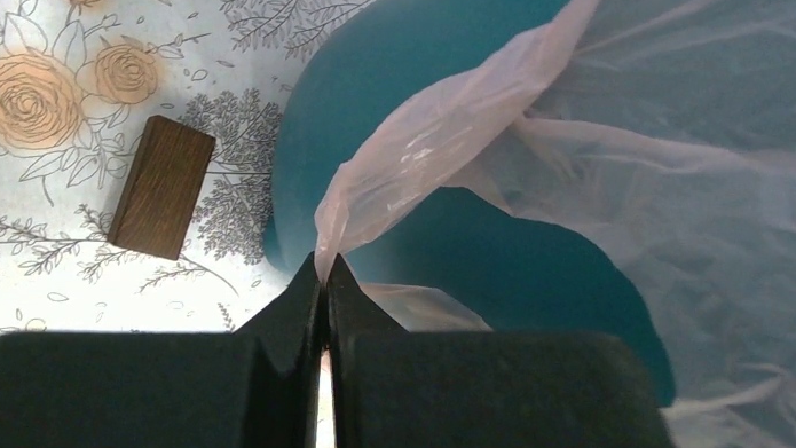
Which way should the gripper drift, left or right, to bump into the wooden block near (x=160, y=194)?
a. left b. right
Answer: a
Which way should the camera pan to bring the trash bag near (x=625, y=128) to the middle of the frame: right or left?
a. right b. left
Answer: a
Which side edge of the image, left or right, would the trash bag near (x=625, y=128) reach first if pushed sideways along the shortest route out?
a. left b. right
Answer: b
